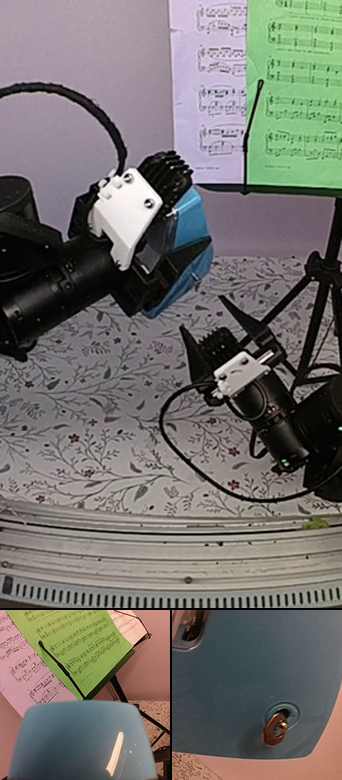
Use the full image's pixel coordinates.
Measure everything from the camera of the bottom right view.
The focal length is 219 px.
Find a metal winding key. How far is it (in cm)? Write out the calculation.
Position in the image: (275, 728)
Endpoints: (267, 745), (285, 710)
Size in pixels = √((285 - 267)² + (745 - 710)²) = 39 px
True size ≈ 2.1 cm
Depth = focal length × true size / size in pixels = 219 × 2.1 / 39 = 11.8 cm
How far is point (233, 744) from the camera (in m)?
0.118
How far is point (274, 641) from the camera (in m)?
0.092
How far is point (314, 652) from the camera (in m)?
0.098
